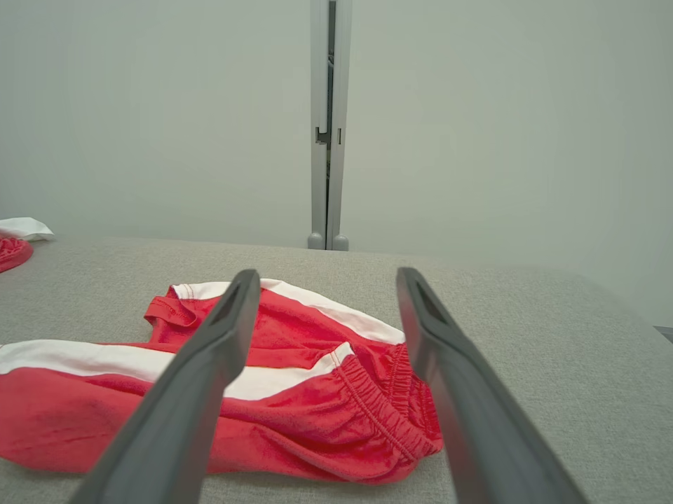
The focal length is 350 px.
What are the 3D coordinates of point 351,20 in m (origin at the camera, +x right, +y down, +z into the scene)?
(0.030, -0.458, 0.680)

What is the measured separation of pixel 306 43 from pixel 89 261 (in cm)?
58.0

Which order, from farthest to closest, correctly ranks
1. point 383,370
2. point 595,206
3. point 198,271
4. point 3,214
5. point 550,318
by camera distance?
1. point 3,214
2. point 595,206
3. point 198,271
4. point 550,318
5. point 383,370

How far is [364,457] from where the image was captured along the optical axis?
22.5 cm

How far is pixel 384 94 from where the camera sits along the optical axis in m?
0.74

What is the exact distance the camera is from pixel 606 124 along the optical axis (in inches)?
28.18

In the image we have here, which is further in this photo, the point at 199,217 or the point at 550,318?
the point at 199,217

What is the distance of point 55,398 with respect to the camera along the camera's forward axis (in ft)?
0.74

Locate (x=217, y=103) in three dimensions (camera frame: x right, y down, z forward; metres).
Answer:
(-0.269, -0.339, 0.770)

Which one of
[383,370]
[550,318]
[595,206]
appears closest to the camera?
[383,370]

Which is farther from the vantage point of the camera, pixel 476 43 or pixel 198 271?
pixel 476 43

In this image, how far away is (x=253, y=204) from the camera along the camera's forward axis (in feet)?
2.88

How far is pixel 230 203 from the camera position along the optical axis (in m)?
0.88

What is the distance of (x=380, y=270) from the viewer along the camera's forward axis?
493 mm

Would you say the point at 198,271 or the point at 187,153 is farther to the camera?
the point at 187,153

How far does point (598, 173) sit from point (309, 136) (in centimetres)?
62.9

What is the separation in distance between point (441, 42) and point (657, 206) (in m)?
0.59

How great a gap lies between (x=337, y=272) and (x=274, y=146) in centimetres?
45.3

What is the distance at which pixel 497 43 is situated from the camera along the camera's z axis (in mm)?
672

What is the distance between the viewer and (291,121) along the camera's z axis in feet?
2.55

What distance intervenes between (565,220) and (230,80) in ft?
2.68

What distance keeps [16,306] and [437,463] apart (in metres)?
0.47

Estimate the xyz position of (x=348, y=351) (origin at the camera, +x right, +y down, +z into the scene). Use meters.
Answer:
(0.009, 0.078, 0.271)
